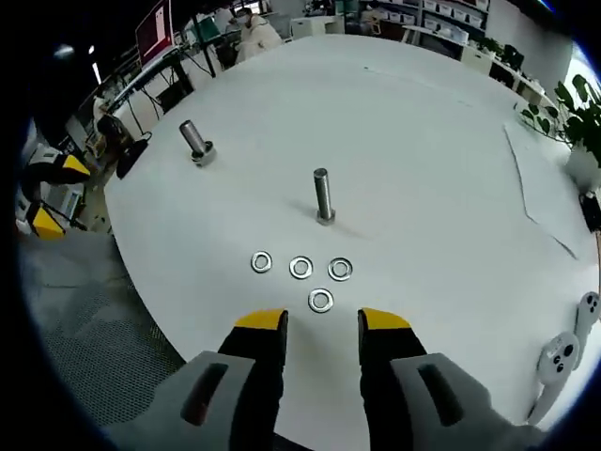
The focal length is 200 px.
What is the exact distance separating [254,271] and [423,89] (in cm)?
43.2

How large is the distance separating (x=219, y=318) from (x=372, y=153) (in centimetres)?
22.7

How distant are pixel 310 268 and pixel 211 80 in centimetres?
67.6

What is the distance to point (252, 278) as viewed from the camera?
0.157m

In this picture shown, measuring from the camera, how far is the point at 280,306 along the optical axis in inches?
5.71

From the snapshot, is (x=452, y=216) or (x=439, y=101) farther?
(x=439, y=101)

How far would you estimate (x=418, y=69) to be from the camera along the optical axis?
1.149ft

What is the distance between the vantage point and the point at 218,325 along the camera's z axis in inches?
5.53

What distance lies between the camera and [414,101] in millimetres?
263

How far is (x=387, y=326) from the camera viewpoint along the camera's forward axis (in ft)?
0.271

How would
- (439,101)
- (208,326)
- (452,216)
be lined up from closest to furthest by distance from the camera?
(208,326), (452,216), (439,101)

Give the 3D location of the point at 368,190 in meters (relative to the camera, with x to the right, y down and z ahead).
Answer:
(0.052, -0.033, 0.185)

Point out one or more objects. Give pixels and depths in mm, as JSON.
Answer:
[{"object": "table", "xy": [451, 188], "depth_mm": 177}]

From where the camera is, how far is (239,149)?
0.237 metres

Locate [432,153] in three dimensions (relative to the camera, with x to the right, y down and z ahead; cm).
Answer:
(14.4, -8.7, 20.2)

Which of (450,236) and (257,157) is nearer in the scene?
(450,236)

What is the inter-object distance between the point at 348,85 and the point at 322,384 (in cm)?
42.6

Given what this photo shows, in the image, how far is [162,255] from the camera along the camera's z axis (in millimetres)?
178
